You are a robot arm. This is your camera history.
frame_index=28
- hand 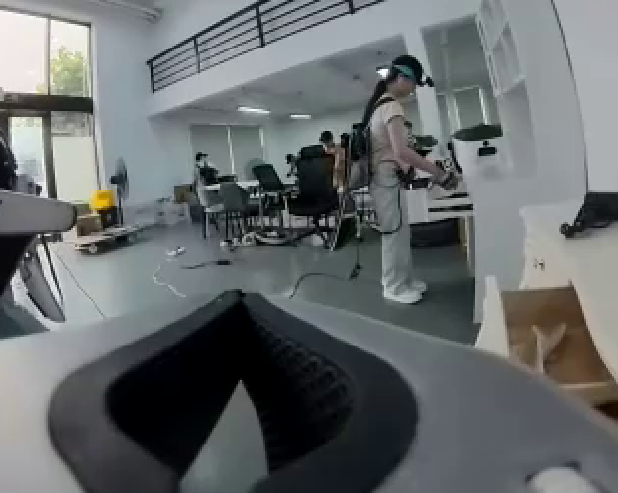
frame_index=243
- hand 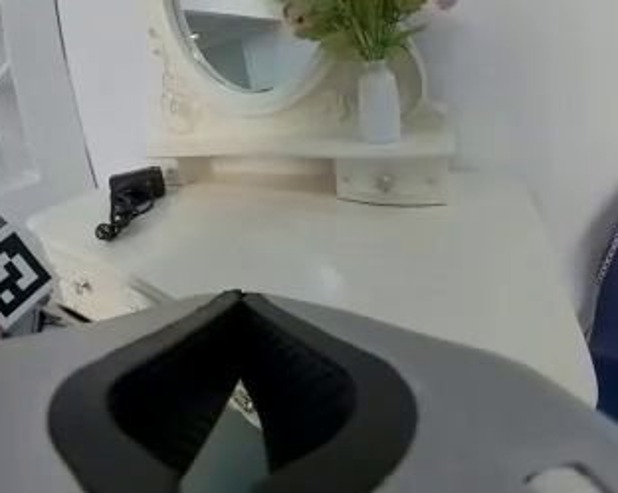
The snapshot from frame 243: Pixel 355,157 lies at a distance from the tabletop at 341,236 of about 0.12 m.
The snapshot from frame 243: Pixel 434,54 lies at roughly 0.43 m from the camera.
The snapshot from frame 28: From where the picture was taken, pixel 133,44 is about 4.30 m away.
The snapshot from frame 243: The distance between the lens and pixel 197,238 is 0.44 m.
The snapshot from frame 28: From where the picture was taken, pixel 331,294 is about 2.29 m away.
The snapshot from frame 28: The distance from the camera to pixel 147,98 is 4.87 m.
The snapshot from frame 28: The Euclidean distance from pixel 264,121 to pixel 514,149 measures 5.51 m.
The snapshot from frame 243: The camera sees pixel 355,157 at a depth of 0.43 m.
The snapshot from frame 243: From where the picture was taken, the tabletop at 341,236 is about 0.41 m away.
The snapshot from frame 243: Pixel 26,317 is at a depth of 0.19 m.
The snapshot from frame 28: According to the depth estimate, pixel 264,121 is 6.28 m from the camera.
